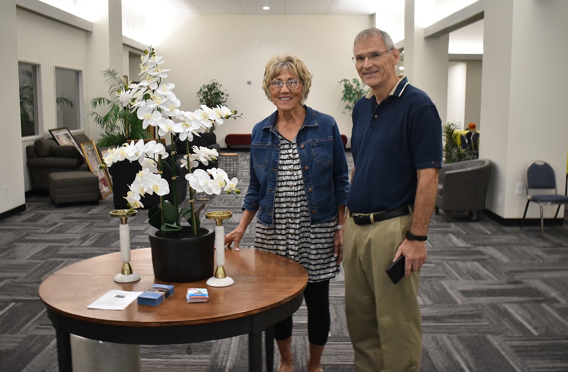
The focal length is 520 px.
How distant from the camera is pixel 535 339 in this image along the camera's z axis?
327 centimetres

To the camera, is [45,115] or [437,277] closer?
[437,277]

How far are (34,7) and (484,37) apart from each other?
694cm

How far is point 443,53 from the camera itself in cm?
982

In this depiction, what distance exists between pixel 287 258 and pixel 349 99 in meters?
13.9

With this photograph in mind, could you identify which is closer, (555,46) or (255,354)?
(255,354)

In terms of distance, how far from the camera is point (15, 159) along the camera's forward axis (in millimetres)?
7031

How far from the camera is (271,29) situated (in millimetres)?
15969

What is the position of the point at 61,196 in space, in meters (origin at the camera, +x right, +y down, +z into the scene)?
(-3.26, 0.16, 7.66)

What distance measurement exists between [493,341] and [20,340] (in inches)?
116

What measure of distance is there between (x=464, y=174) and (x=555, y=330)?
3.31 metres

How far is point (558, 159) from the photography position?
20.7ft

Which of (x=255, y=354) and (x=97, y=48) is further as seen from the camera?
(x=97, y=48)

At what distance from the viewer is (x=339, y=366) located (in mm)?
2900

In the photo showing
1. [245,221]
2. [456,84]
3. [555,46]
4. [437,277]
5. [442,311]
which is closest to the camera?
[245,221]

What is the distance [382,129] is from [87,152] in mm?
7688

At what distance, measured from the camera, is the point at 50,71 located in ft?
31.3

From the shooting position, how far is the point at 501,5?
641 cm

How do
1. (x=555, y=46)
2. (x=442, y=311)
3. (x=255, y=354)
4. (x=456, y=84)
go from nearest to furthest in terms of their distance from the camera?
(x=255, y=354) → (x=442, y=311) → (x=555, y=46) → (x=456, y=84)

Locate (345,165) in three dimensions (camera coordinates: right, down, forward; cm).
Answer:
(29, -10, 248)

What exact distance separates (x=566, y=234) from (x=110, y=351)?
18.0ft

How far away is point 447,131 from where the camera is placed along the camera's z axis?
8.19 m

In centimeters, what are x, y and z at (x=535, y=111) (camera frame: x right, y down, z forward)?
(299, -89, 620)
